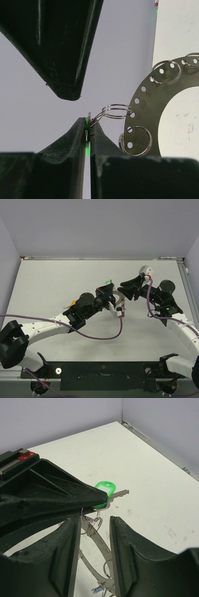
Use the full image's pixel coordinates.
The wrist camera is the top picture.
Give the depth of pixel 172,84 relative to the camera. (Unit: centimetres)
About 14.5 centimetres.
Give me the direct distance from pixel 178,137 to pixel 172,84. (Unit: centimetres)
About 33.9 centimetres.
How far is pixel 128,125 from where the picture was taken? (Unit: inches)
About 5.1 inches.
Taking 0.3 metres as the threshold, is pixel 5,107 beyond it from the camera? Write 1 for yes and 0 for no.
1
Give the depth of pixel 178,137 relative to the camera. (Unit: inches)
About 17.3 inches.
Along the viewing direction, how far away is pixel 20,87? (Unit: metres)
About 0.538 metres.
